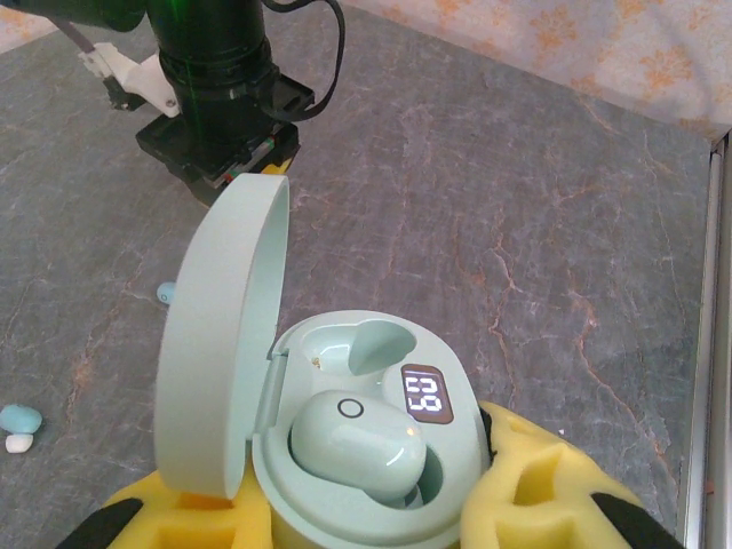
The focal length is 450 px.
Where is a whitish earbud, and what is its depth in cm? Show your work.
Pixel: (351, 439)
Edge pixels: (297, 418), (423, 468)
Span in the image = √((423 - 297)² + (468 - 418)²) = 136 px
Real span ≈ 2.1 cm
Distance = focal length × real span / span in the image = 450 × 2.1 / 136 = 6.9 cm
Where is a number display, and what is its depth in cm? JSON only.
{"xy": [426, 394], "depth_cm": 8.2}
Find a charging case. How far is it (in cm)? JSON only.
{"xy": [247, 414], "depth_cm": 6.9}
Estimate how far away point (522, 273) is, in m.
0.37
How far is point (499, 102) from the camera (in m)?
0.52
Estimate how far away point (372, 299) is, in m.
0.34
